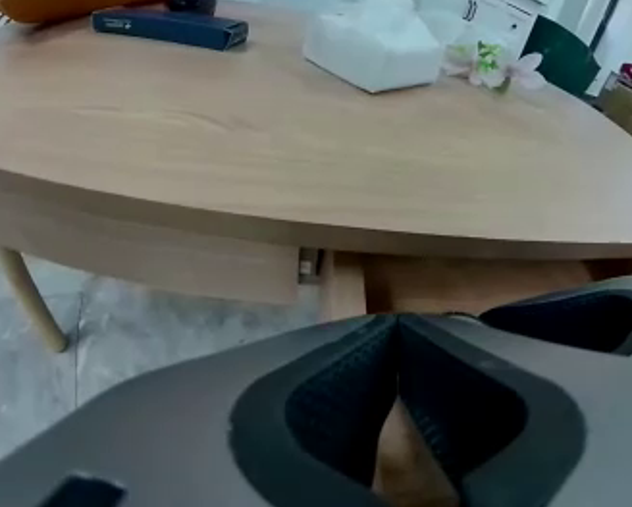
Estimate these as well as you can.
Prompt: Find the depth of the surface at <322, 349>. Roughly is fine.
Response: Approx. 9 cm

Prompt: Of the surface at <575, 213> and the surface at <615, 0>, which one is farther from the camera?
Response: The surface at <615, 0>

Prompt: Work out how far the surface at <388, 108> is from the camera's viewpoint. Roughly is fine.
Response: Approx. 18 cm

Prompt: What's the z-distance of the surface at <343, 37> from the camera? Roughly is fine.
Response: Approx. 17 cm

Prompt: Tell me the distance from the camera to the surface at <582, 251>. Roughly is fine.
Response: Approx. 12 cm

Prompt: Camera-to-surface at <232, 93> range? Roughly is fine.
Response: Approx. 17 cm

Prompt: Estimate, in the real 3D scene, the distance from the surface at <615, 0> to the surface at <343, 37>. Roughly is fine.
Response: Approx. 457 cm

